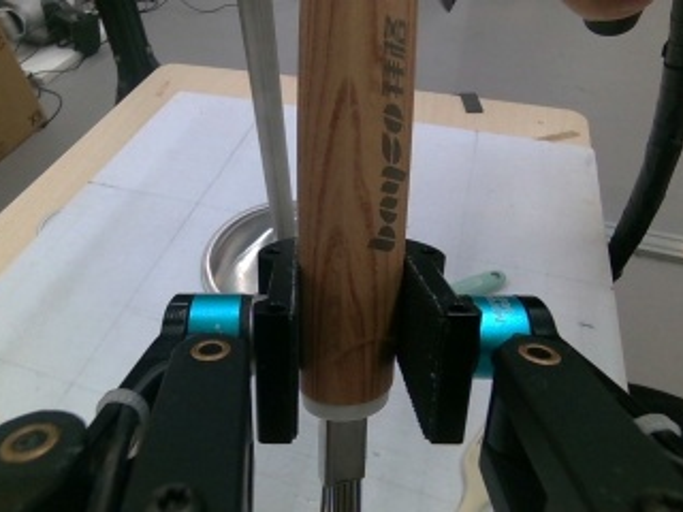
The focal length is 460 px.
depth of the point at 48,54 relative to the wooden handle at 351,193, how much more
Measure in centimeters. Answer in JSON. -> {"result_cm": 185.5}
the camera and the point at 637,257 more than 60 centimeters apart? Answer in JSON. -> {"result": true}
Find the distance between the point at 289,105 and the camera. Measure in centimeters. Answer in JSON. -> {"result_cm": 57.3}
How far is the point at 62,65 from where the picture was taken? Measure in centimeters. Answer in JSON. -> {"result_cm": 188.8}
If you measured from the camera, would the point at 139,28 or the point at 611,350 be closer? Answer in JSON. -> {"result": "point at 611,350"}
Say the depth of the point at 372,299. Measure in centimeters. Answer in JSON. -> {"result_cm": 7.9}
